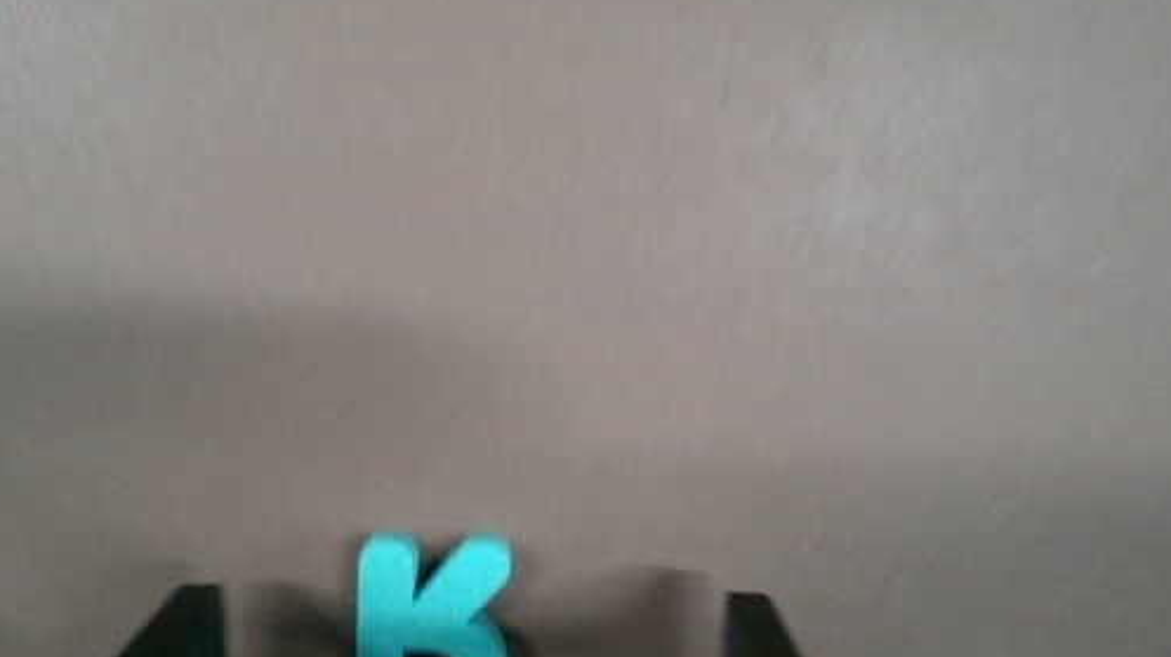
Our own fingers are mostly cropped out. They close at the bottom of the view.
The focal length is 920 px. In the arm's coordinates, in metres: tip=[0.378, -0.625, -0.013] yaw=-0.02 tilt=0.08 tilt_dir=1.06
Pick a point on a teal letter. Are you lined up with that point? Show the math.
Teal letter: at (429, 641)
Spot straight below the gripper: (475, 642)
Error right in the picture ~ -0.007 m
Error up in the picture ~ 0.004 m
Picture right, in the arm's axes = (cos(yaw), sin(yaw)) = (cos(-0.02), sin(-0.02)) = (1.000, -0.020)
Picture up, in the arm's axes = (-sin(yaw), cos(yaw)) = (0.020, 1.000)
Move = error right * picture right + error up * picture up = -0.007 * (1.000, -0.020) + 0.004 * (0.020, 1.000) = (-0.007, 0.004) m
Goal = tip + move = (0.378, -0.625) + (-0.007, 0.004) = (0.371, -0.621) m
Distance to move = sqrt((-0.007)**2 + 0.004**2) = 0.008 m
Lined up (within 0.02 m)? 0.008 < 0.02, so yes
